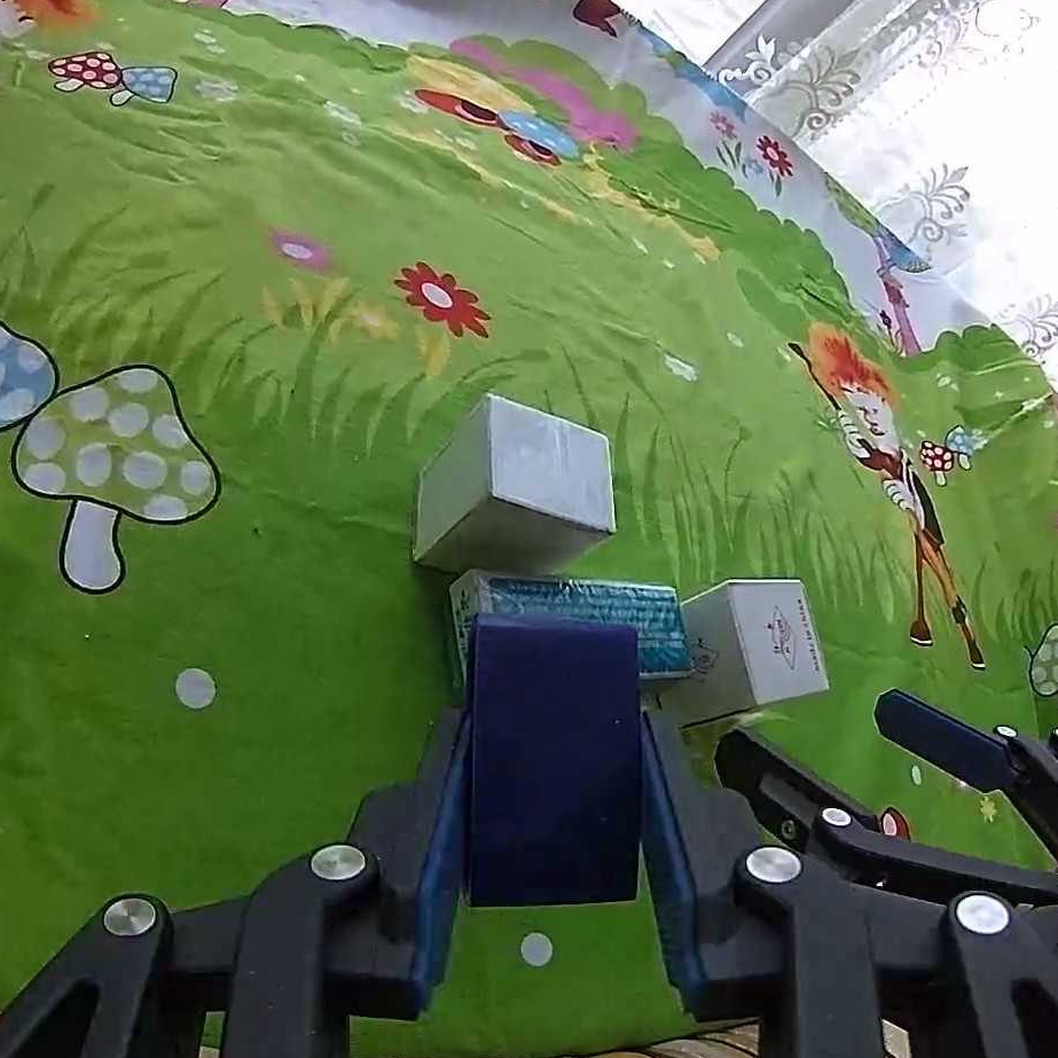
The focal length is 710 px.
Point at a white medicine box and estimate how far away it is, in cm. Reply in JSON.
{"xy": [514, 493], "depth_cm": 17.6}
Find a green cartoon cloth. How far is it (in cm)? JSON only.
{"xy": [125, 213], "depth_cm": 19.3}
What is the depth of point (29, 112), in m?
0.182
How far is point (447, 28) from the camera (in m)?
0.389
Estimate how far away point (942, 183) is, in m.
0.573
